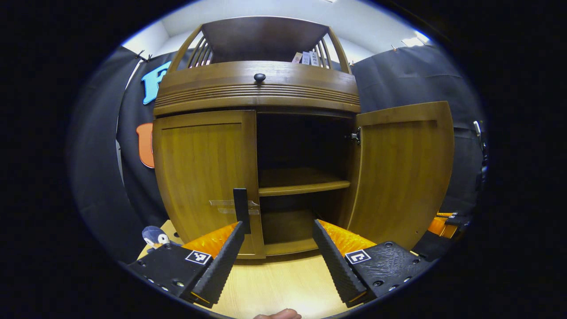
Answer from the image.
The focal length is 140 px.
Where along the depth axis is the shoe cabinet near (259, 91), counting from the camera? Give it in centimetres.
It's 25.0 cm away.

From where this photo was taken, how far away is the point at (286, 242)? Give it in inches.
Roughly 17.2 in.

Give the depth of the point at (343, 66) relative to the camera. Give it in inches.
It's roughly 11.7 in from the lens.

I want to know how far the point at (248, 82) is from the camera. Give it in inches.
Estimated at 9.6 in.

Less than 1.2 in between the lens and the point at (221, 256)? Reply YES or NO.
NO

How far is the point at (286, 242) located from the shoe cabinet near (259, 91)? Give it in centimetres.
The distance is about 53.2 cm.

